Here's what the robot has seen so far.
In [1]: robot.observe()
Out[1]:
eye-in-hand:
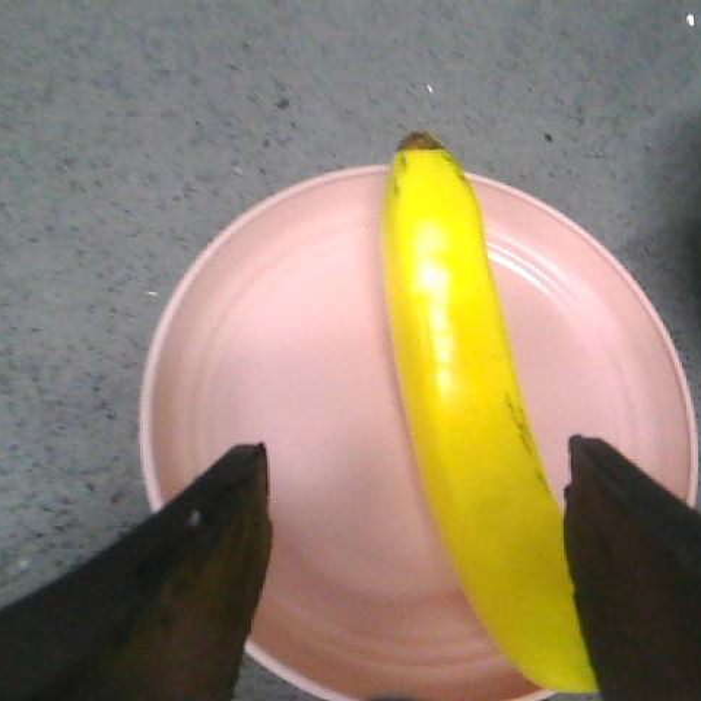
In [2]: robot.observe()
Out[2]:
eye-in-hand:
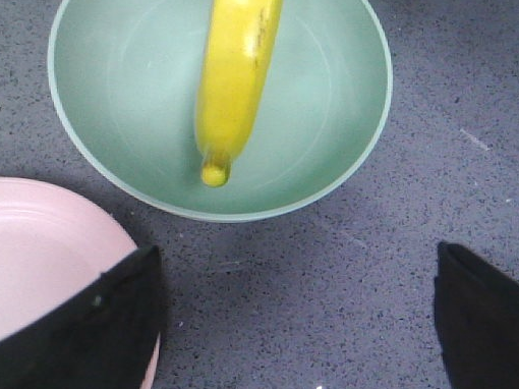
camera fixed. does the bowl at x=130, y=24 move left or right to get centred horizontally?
right
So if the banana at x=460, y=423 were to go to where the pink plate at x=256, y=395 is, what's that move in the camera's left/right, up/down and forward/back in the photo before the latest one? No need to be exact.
left 7 cm; up 0 cm; forward 4 cm
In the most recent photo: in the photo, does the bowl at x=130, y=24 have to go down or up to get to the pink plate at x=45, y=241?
down
